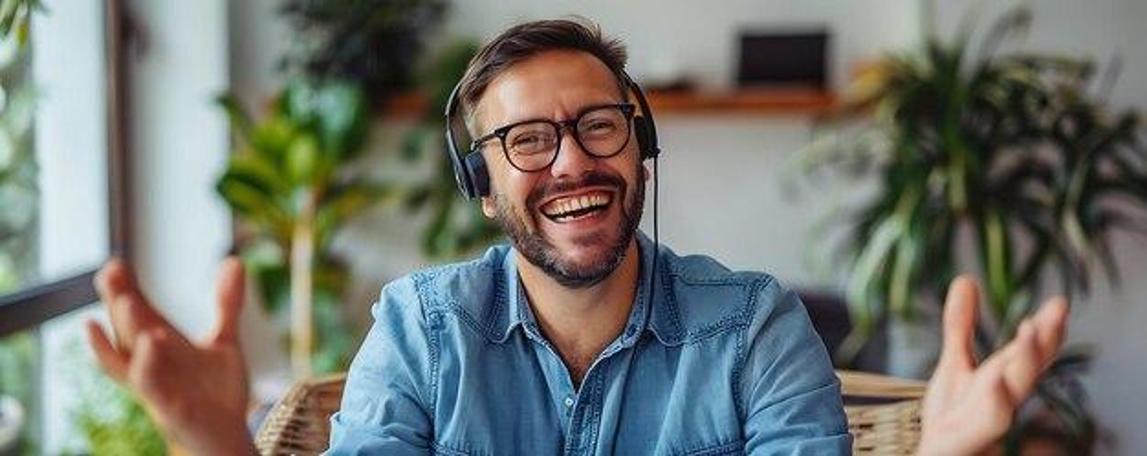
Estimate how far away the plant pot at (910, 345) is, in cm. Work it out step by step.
Endpoints: (913, 322), (913, 379)
True span ≈ 13.4 cm
Span in the image = 379 − 322 = 57 px
Focal length ≈ 1270 px
Depth = focal length × true span / span in the image = 1270 × 13.4 / 57 = 298.6 cm
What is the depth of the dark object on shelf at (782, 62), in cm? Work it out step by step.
Endpoints: (737, 57), (829, 58)
True span ≈ 23.2 cm
Span in the image = √((829 − 737)² + (58 − 57)²) = 92 px
Depth = focal length × true span / span in the image = 1270 × 23.2 / 92 = 320.3 cm
